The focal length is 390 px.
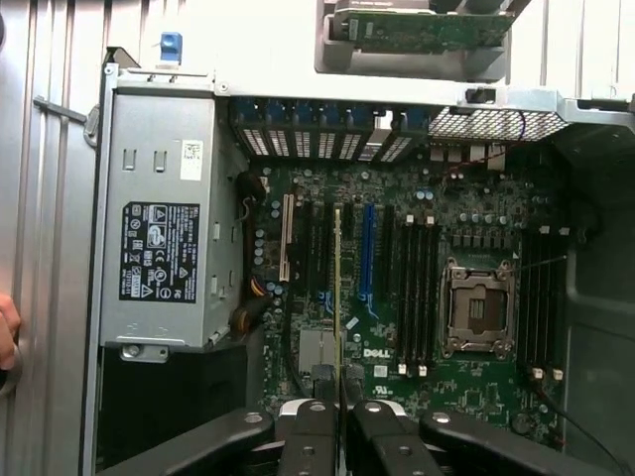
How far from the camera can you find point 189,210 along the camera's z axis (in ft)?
0.831

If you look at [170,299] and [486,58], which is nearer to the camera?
[170,299]

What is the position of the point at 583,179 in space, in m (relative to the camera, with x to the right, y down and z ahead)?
(0.263, -0.062, 0.380)

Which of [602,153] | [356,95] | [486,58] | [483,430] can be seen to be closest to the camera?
[483,430]

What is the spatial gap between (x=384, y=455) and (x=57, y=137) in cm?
47.0

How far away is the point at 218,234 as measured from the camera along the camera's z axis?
0.918ft

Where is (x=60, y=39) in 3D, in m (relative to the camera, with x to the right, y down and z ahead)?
(-0.276, -0.219, 0.416)

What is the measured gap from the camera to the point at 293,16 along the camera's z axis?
0.418m

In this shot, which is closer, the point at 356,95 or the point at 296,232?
the point at 356,95

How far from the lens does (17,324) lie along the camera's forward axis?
1.328 ft

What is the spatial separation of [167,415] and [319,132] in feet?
0.744

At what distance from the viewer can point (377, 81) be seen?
25.1cm

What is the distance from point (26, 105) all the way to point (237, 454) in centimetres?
48.0

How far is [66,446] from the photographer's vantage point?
1.329ft

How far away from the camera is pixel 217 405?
0.263 m

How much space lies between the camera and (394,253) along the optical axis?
1.310 ft

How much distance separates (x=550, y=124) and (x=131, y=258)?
0.337 m

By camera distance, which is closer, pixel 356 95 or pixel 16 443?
pixel 356 95

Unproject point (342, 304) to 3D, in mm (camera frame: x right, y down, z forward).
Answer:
(27, 63, 398)

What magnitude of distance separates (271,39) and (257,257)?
235 millimetres

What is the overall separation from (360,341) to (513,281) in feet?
0.554

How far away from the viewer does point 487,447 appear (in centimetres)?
8.3

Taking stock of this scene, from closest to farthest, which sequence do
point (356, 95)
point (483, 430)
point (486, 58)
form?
point (483, 430) < point (356, 95) < point (486, 58)
